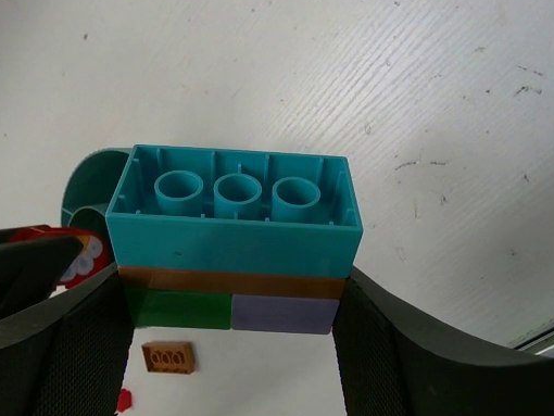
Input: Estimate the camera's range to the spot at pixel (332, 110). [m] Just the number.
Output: 0.338
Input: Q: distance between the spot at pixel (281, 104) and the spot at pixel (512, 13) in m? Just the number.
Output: 0.170
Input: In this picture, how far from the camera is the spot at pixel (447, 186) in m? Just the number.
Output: 0.307
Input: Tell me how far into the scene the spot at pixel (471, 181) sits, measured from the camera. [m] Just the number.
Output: 0.299
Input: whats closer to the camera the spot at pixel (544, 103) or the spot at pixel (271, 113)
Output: spot at pixel (544, 103)
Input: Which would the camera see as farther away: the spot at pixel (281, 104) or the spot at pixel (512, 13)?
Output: spot at pixel (281, 104)
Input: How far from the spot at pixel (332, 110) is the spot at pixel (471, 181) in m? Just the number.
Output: 0.114
